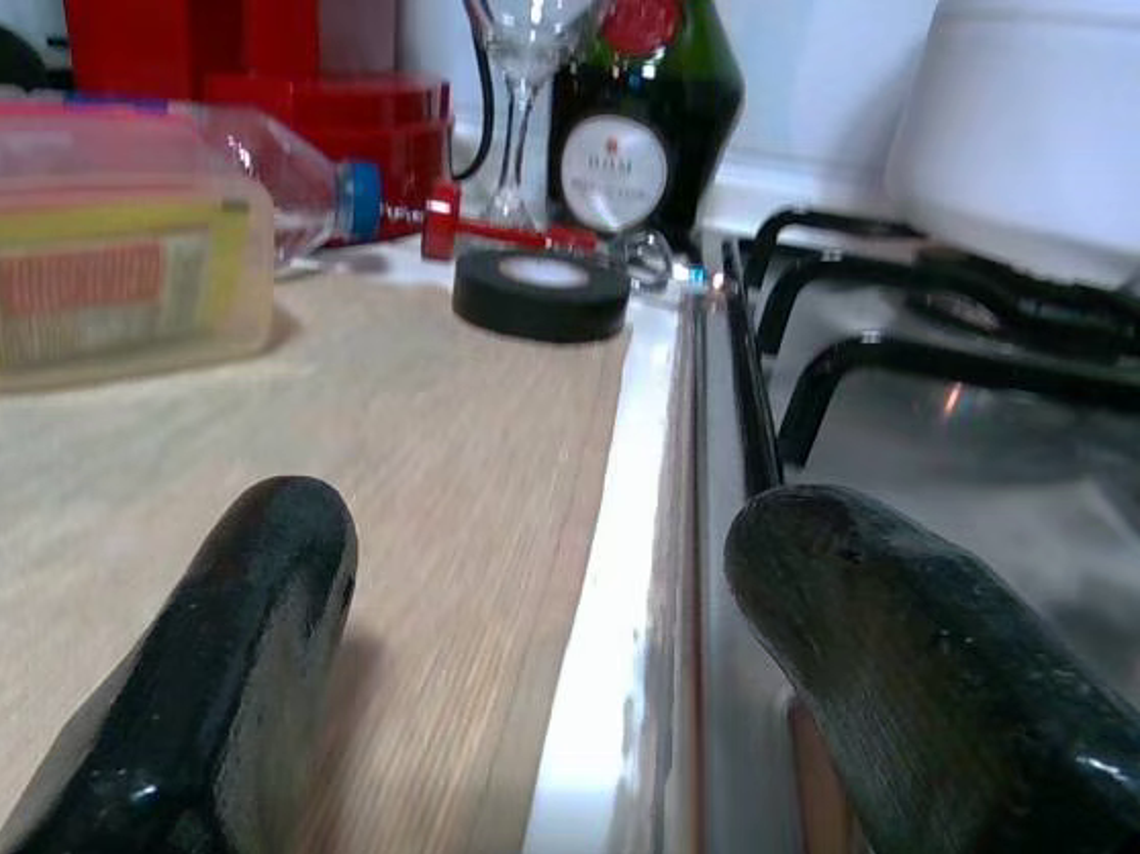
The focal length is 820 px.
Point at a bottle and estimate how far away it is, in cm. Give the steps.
Position in the image: (646, 103)
Edge pixels: (553, 95), (729, 132)
Apparent size = sqrt((729 - 553)^2 + (132 - 95)^2) = 180 px
Actual size: about 9.6 cm
Depth = focal length * actual size / apparent size = 820 * 9.6 / 180 = 43.7 cm
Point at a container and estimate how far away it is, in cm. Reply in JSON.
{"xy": [92, 246], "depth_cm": 21.7}
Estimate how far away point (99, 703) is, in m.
0.063
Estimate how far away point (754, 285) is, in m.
0.397
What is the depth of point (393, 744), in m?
0.130
